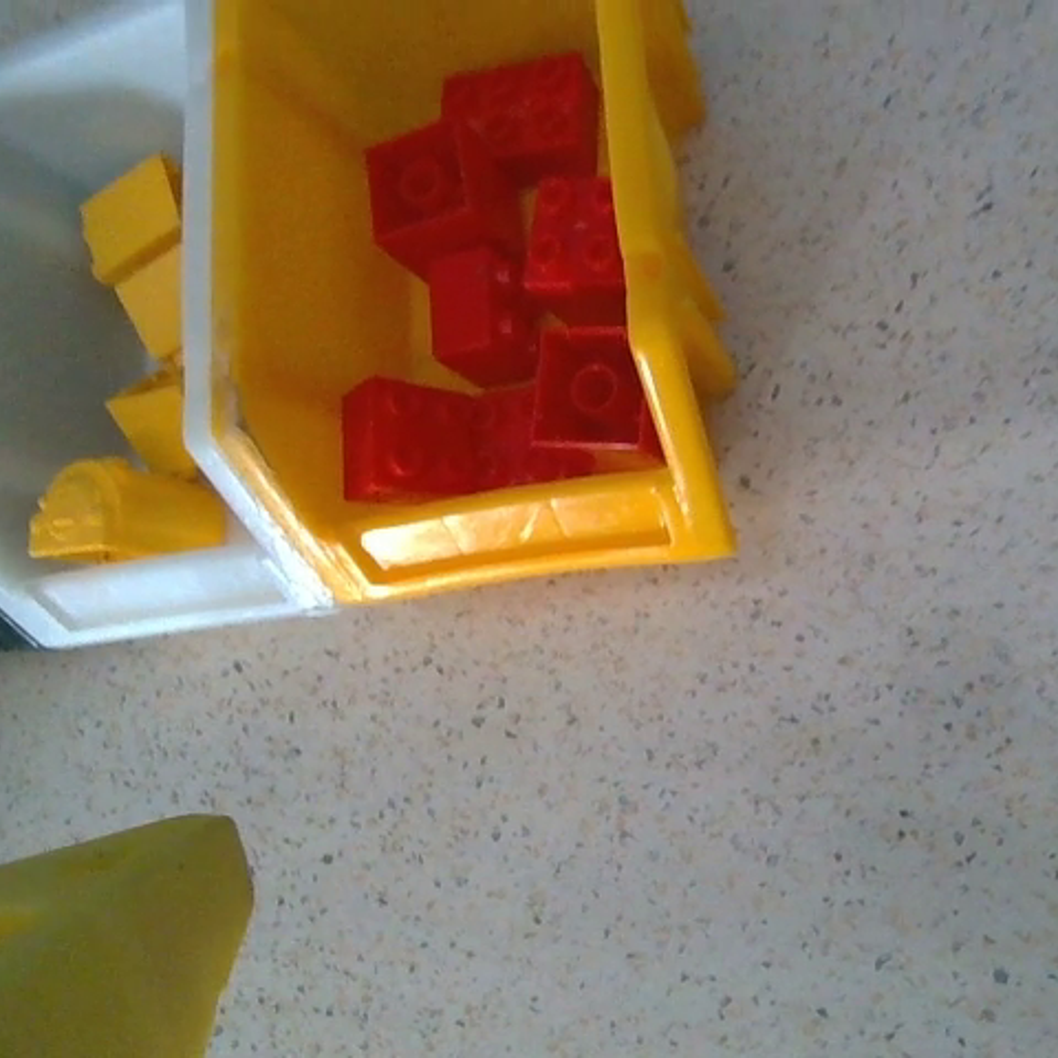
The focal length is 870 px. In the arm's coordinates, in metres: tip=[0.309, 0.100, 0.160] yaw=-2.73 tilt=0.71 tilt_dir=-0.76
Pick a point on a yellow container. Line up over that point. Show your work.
Yellow container: at (311, 314)
Spot straight below the gripper: (840, 760)
Error right in the picture ≈ -0.133 m
Error up in the picture ≈ 0.123 m
Picture right, in the arm's axes = (cos(yaw), sin(yaw)) = (cos(-2.73), sin(-2.73)) = (-0.916, -0.400)
Picture up, in the arm's axes = (-sin(yaw), cos(yaw)) = (0.400, -0.916)
Move = error right × picture right + error up × picture up = -0.133 × (-0.916, -0.400) + 0.123 × (0.400, -0.916) = (0.171, -0.059) m
Goal = tip + move = (0.309, 0.100) + (0.171, -0.059) = (0.480, 0.041) m
Distance to move = √(0.171² + (-0.059)²) = 0.181 m
Lined up to begin with (within 0.02 m)? 0.181 ≥ 0.02, so no
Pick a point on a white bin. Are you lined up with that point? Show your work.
White bin: at (71, 109)
Spot straight below the gripper: (840, 760)
Error right in the picture ≈ -0.227 m
Error up in the picture ≈ 0.205 m
Picture right, in the arm's axes = (cos(yaw), sin(yaw)) = (cos(-2.73), sin(-2.73)) = (-0.916, -0.400)
Picture up, in the arm's axes = (-sin(yaw), cos(yaw)) = (0.400, -0.916)
Move = error right × picture right + error up × picture up = -0.227 × (-0.916, -0.400) + 0.205 × (0.400, -0.916) = (0.290, -0.097) m
Goal = tip + move = (0.309, 0.100) + (0.290, -0.097) = (0.599, 0.003) m
Distance to move = √(0.290² + (-0.097)²) = 0.306 m
Lined up (within 0.02 m)? 0.306 ≥ 0.02, so no
